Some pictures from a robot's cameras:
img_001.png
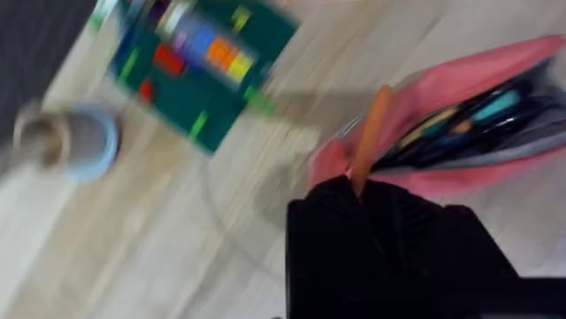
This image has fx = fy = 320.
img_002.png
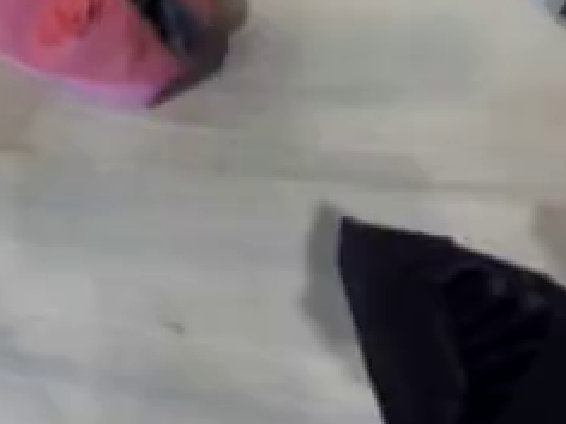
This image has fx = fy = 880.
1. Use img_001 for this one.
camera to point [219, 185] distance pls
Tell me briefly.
It's about 36 centimeters away.
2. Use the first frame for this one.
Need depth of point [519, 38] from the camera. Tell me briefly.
Depth: 32 centimeters.
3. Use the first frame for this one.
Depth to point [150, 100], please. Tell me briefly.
35 centimeters from the camera.
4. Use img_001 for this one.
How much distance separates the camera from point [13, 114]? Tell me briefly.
Estimated at 129 centimeters.
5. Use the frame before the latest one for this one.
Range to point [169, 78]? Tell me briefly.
35 centimeters from the camera.
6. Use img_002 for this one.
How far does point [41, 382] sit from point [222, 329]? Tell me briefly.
Close to 10 centimeters.
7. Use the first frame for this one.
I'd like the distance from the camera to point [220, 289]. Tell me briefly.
37 centimeters or so.
